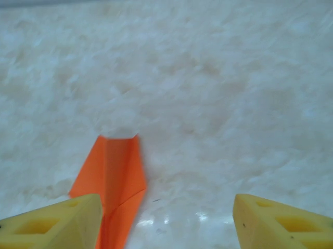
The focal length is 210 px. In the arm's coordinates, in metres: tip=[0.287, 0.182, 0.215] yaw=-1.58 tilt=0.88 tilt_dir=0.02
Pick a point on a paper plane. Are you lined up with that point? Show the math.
Paper plane: at (112, 182)
Spot straight below the gripper: (171, 213)
Error right in the image ≈ -0.087 m
Error up in the image ≈ 0.044 m
Image right, in the arm's axes = (cos(yaw), sin(yaw)) = (cos(-1.58), sin(-1.58)) = (-0.009, -1.000)
Image up, in the arm's axes = (-sin(yaw), cos(yaw)) = (1.000, -0.009)
Move = error right · image right + error up · image up = -0.087 · (-0.009, -1.000) + 0.044 · (1.000, -0.009) = (0.045, 0.087) m
Target = tip + move = (0.287, 0.182) + (0.045, 0.087) = (0.332, 0.269) m
Distance to move = √(0.045² + 0.087²) = 0.098 m
Lined up (within 0.02 m)? 0.098 ≥ 0.02, so no
